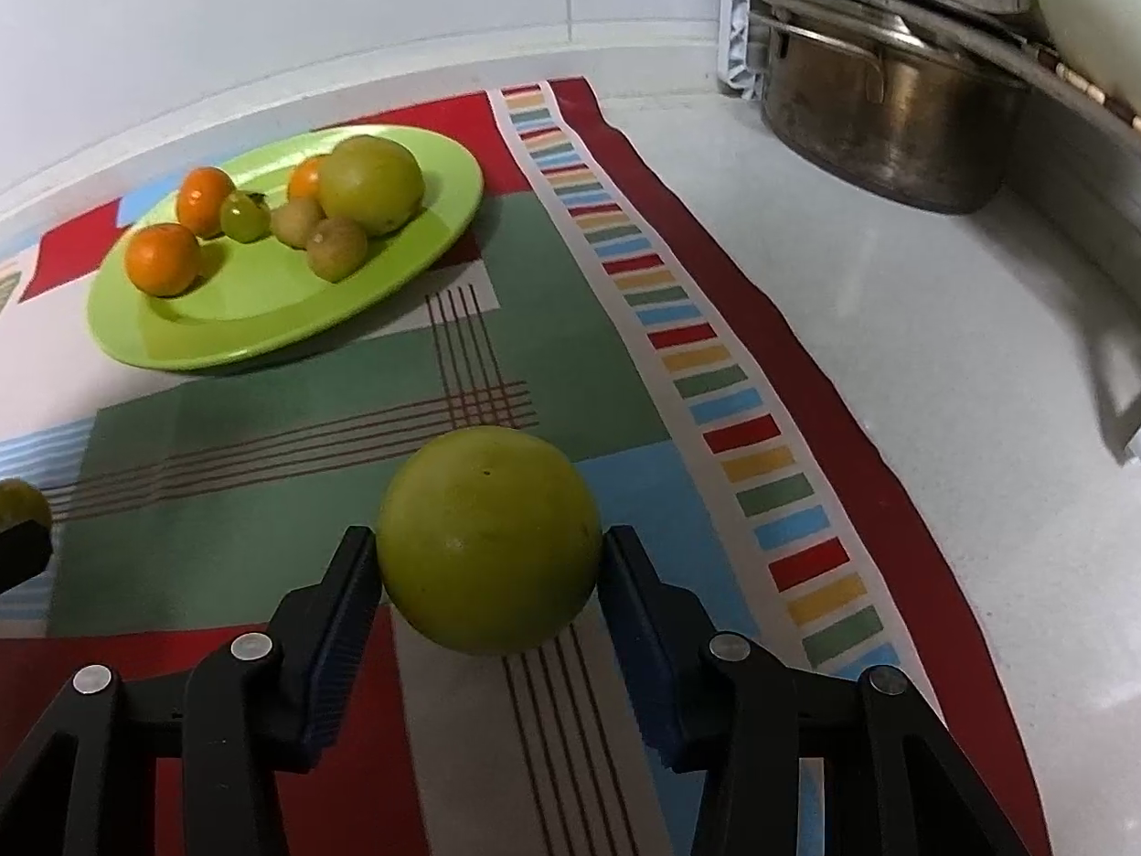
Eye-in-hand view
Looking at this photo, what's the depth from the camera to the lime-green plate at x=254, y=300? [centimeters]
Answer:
about 24.3 cm
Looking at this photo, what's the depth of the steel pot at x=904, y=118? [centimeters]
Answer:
about 23.0 cm
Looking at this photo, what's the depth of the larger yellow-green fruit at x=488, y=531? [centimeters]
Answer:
about 9.6 cm
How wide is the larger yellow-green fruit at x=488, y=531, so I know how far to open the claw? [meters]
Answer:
about 0.043 m
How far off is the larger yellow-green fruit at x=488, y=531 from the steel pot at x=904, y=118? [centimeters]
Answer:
about 32.6 cm
